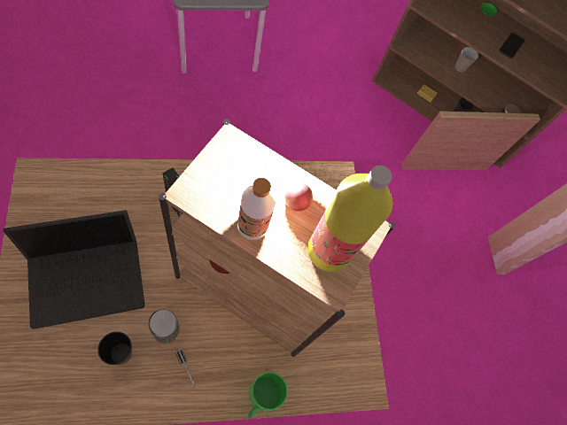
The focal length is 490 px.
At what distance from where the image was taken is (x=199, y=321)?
1.402 meters

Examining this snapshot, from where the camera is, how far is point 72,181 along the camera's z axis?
4.979ft

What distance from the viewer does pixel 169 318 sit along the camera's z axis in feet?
4.222

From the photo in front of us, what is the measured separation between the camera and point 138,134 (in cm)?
241.6

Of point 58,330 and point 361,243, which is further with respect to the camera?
point 58,330

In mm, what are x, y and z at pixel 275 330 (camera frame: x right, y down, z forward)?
(-22, 339, 1406)

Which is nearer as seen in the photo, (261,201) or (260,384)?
(261,201)

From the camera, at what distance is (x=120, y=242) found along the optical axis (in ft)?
4.698

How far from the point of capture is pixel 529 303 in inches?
92.44

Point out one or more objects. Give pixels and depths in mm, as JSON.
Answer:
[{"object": "cup", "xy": [115, 348], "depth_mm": 1338}, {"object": "screwdriver", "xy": [183, 363], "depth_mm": 1333}, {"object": "bottle", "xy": [351, 219], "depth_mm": 723}]

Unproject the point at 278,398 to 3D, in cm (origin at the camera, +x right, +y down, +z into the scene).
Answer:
(-1.3, 51.2, 134.5)

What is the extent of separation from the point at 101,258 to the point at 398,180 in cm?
159.8

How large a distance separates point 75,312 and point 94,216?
0.285 m

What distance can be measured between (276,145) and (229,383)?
4.650 ft

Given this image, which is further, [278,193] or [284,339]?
[284,339]

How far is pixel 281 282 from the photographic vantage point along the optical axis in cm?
109.8

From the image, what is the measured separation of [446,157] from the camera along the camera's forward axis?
2457mm

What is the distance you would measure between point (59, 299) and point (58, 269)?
8.8 cm
